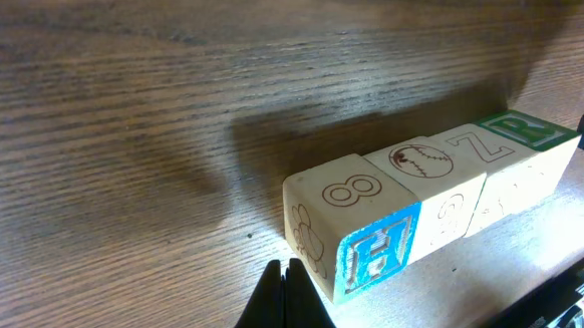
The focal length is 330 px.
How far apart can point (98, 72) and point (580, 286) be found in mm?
549

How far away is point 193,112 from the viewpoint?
80mm

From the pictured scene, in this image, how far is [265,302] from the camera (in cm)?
6.9

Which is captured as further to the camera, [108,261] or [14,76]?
[108,261]

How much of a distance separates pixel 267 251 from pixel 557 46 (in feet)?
0.522

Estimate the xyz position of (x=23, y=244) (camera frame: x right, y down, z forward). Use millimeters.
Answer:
(-63, 19, 75)

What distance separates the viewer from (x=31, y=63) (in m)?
0.060

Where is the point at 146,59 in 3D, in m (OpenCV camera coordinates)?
(-0.032, -0.023, 0.069)

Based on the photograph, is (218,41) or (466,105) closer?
(218,41)

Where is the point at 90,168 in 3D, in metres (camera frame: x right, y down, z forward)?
(-0.047, 0.001, 0.074)

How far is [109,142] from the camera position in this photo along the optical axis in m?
0.074

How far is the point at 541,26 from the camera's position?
13.6 centimetres

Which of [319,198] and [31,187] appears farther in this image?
[319,198]

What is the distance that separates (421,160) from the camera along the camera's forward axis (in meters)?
0.112

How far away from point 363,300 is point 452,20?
138 mm

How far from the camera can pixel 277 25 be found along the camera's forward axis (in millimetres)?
80

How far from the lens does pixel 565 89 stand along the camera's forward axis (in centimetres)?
17.4

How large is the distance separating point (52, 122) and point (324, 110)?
6.9 centimetres

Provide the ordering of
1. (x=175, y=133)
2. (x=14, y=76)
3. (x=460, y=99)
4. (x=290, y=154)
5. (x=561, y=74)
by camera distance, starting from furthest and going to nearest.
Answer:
(x=561, y=74) > (x=460, y=99) > (x=290, y=154) > (x=175, y=133) > (x=14, y=76)

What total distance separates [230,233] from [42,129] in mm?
58

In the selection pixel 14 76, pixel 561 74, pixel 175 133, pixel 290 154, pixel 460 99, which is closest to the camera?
pixel 14 76

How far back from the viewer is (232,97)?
8.3 centimetres
